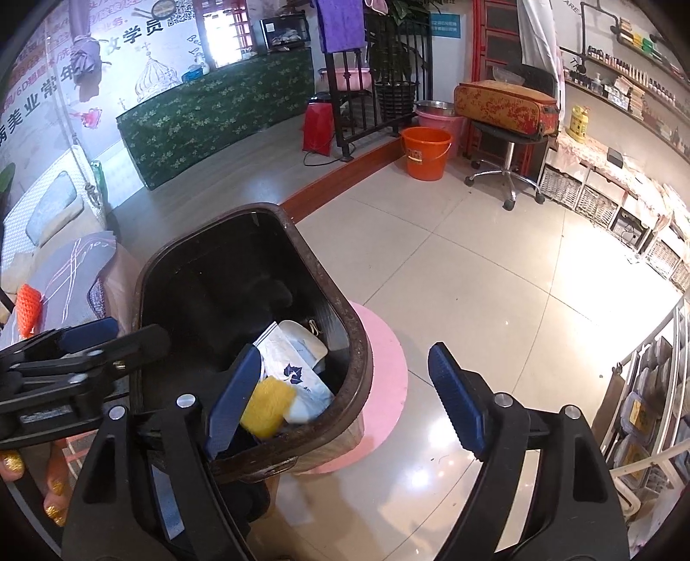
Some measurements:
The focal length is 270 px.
The picture puts the point at (355, 252) at a depth of 108.8 cm.
Of the point at (453, 133) and the point at (555, 206), nearest the camera position is the point at (555, 206).
The point at (500, 208) lies at roughly 119.3 cm from the camera.
From the viewpoint of this photo, the point at (365, 128) is 134.7 cm away.
Looking through the camera, the point at (438, 190) is about 132.6 cm away.
The Euclidean distance from the point at (453, 133) to the point at (438, 190) measures 49.7 cm.
Seen from the camera, the point at (497, 214) lies at a depth of 116.1 cm.
